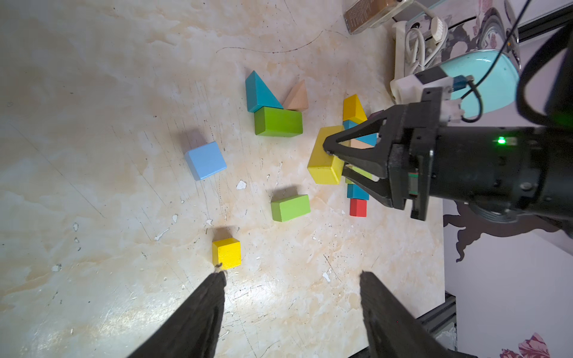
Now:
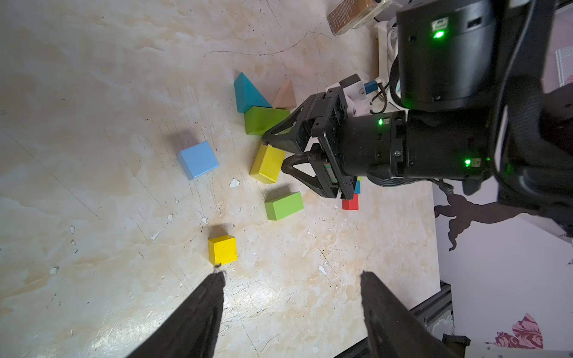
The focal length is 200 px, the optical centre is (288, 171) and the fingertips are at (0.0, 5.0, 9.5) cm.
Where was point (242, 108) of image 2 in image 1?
[252, 107]
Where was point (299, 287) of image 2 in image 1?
[302, 294]
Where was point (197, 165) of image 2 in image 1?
[205, 165]
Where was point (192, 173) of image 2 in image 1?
[199, 173]
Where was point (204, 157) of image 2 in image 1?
[212, 158]
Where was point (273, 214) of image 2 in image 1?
[278, 215]
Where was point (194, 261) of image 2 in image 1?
[197, 263]
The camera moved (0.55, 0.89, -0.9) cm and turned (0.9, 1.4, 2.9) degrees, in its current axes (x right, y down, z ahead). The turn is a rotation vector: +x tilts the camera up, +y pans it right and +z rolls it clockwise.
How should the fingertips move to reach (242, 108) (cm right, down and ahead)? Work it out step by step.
Match in image 1: (252, 107)
Lens distortion: small
Corrected for the turn = (252, 107) rotated by (-0.9, -1.4, -2.9) degrees = (244, 112)
Disparity in y = 112 - 108 = 4 px, too small to triangulate
Depth by eye ≈ 26.5 cm
Right of the camera ≈ -6.1 cm
Down from the camera ≈ -7.9 cm
From the fingertips = (right, down, depth) - fingertips = (-6.1, -7.9, 26.5) - (0.0, 5.0, 9.5) = (-6.1, -12.9, 17.0) cm
Between the fingers? no
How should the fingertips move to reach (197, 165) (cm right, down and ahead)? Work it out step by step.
Match in image 1: (205, 165)
Lens distortion: small
Corrected for the turn = (205, 165) rotated by (-0.9, -1.4, -2.9) degrees = (199, 172)
Disparity in y = 172 - 165 = 7 px, too small to triangulate
Depth by eye ≈ 21.3 cm
Right of the camera = (x - centre x) * depth / focal length = (197 - 288) * 21.3 / 200 = -9.7 cm
Down from the camera = (y - centre y) * depth / focal length = (165 - 171) * 21.3 / 200 = -0.6 cm
From the fingertips = (right, down, depth) - fingertips = (-9.7, -0.6, 21.3) - (0.0, 5.0, 9.5) = (-9.7, -5.6, 11.8) cm
Between the fingers? no
